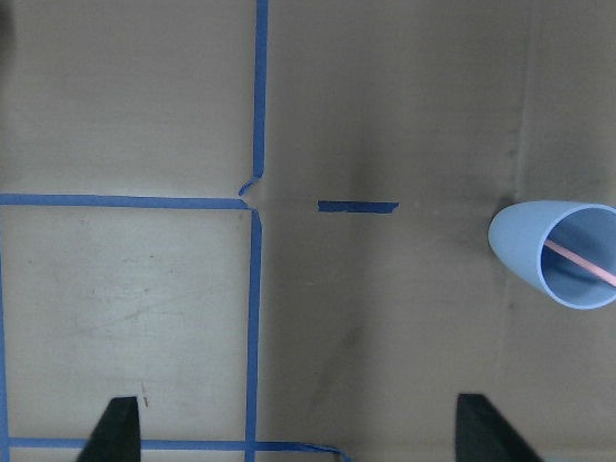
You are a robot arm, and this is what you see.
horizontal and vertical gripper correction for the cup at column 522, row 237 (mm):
right: 194 / up: 13
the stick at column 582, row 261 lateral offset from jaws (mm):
right: 243
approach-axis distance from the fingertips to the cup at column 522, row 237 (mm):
250
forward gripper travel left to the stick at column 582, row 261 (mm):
250
